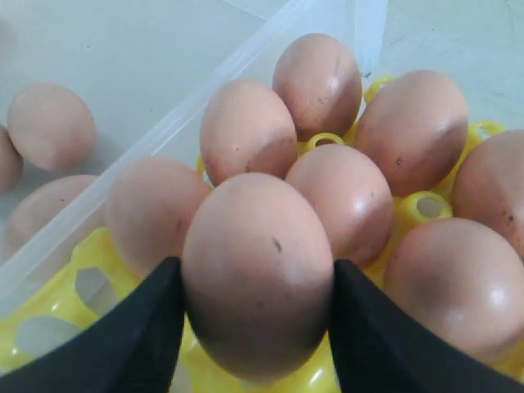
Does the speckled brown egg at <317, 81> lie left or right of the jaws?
Going by the photo, right.
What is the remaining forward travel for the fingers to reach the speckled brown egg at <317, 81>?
Approx. 7.7 cm.
